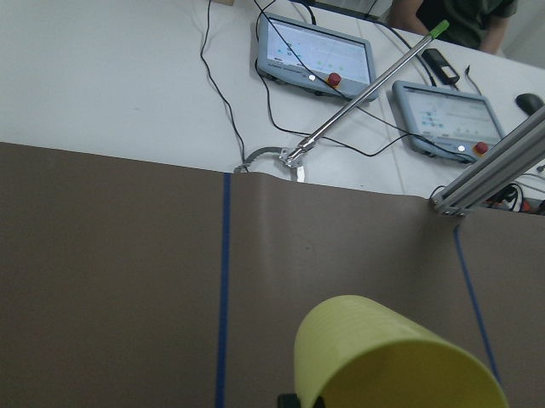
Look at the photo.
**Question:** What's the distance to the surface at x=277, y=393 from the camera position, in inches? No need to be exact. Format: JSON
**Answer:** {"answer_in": 18}

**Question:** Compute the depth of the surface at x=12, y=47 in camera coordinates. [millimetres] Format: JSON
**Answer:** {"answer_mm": 720}

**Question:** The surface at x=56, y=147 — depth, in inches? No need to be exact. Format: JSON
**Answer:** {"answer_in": 25}

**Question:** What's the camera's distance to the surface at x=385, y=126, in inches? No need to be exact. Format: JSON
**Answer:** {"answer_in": 37}

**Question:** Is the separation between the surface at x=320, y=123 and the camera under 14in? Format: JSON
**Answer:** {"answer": false}

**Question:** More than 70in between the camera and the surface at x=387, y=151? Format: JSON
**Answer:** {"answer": false}

